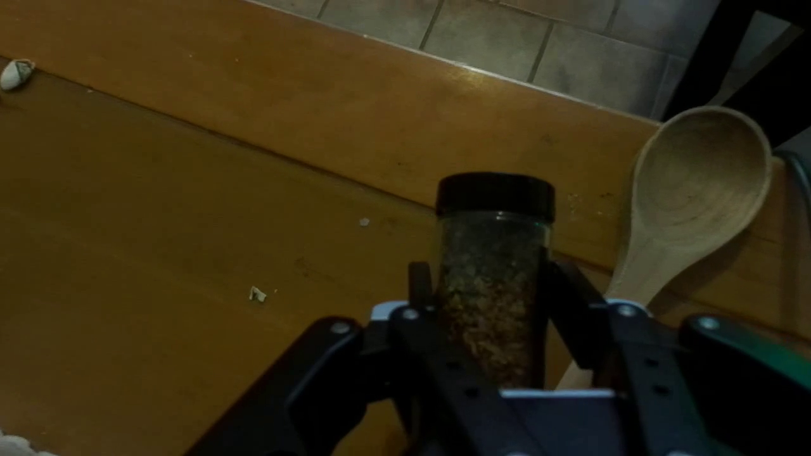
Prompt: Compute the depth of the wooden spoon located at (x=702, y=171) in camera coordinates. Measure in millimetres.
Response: 215

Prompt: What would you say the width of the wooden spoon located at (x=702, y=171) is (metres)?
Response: 0.051

